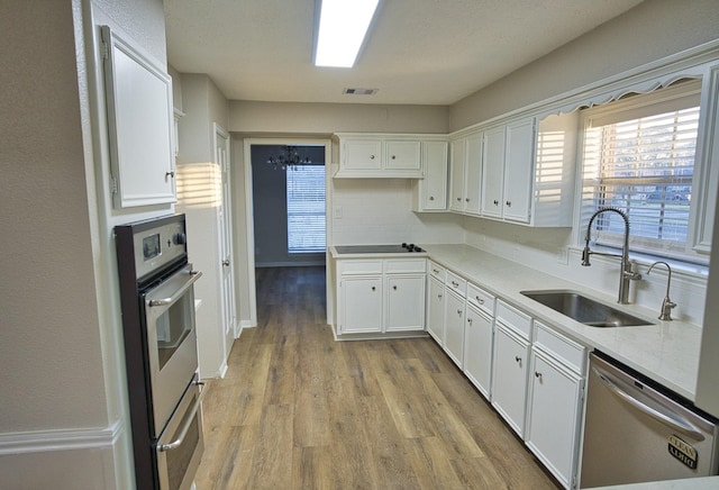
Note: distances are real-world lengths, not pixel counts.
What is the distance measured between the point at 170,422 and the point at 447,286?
8.50 ft

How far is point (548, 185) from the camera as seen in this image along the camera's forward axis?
2.83m

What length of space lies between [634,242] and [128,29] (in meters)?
2.77

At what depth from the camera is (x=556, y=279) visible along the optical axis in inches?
116

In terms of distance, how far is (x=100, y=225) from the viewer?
4.22 feet

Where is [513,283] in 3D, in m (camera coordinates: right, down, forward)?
(1.05, 0.26, 2.83)

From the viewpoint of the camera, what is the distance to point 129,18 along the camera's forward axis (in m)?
1.57

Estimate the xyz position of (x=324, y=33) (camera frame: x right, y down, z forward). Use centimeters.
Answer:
(-20, -122, 239)

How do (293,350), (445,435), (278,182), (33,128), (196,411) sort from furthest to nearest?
(278,182) → (293,350) → (445,435) → (196,411) → (33,128)

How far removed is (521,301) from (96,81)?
7.35 feet

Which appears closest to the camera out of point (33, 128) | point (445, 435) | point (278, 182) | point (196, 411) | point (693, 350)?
point (33, 128)

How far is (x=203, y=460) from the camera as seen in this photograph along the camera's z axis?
2438mm

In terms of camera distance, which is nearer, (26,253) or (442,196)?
(26,253)

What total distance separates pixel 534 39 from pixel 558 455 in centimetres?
238

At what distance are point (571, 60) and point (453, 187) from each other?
1873 millimetres

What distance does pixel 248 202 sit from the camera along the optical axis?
15.0 feet

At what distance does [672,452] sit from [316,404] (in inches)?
86.8

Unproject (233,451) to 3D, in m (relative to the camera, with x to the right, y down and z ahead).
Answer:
(-0.77, 1.25, 2.52)

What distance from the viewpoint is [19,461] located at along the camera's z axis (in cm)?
130

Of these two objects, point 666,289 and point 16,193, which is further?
point 666,289

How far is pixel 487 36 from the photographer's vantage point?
98.0 inches

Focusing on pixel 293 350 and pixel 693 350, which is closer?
pixel 693 350

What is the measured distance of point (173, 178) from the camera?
1.90 metres
